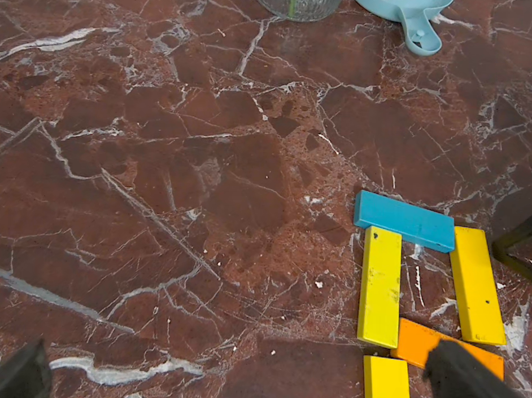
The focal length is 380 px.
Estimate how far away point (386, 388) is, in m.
0.286
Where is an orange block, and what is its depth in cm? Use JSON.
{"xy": [420, 340], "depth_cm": 30.5}
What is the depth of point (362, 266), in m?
0.337
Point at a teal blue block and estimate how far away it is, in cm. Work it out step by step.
Position in the image: (424, 227)
Edge pixels: (355, 206), (454, 237)
Size in pixels = sqrt((454 - 355)^2 + (237 - 206)^2) = 104 px
Actual size ≈ 9.4 cm
Depth = focal length * actual size / size in pixels = 380 * 9.4 / 104 = 34.3 cm
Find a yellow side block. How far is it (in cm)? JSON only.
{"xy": [379, 302], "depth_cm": 31.3}
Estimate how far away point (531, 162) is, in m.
0.413
